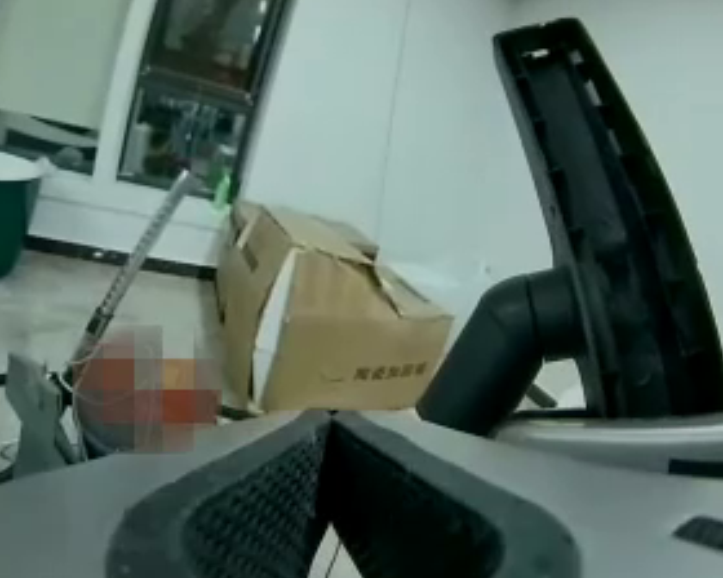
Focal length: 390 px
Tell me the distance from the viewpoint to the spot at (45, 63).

146.4 centimeters

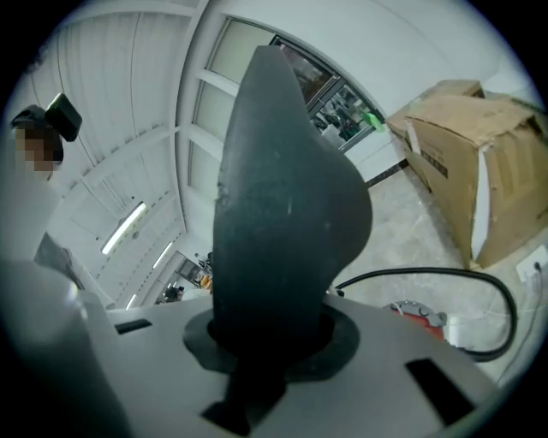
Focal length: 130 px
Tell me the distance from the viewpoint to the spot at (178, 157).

212.9 centimeters

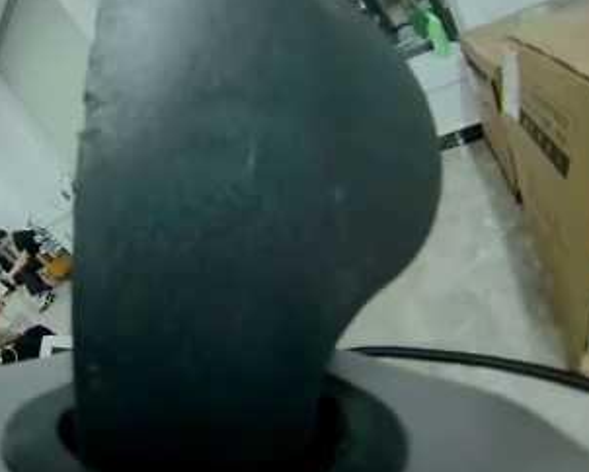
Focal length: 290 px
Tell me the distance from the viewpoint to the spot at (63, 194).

252.4 centimeters

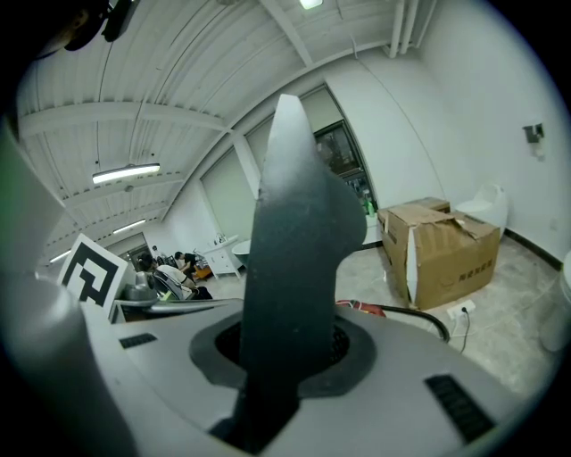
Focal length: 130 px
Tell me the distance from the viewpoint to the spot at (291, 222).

6.1 centimeters

